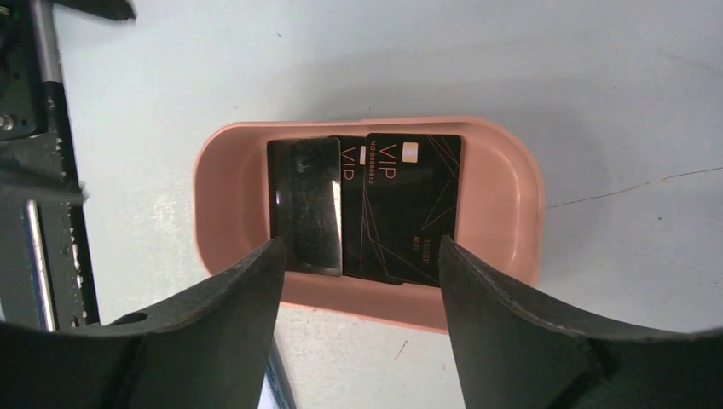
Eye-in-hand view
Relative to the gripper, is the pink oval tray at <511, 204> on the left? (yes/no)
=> no
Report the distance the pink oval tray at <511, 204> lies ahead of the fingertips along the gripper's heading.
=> 1.7 in
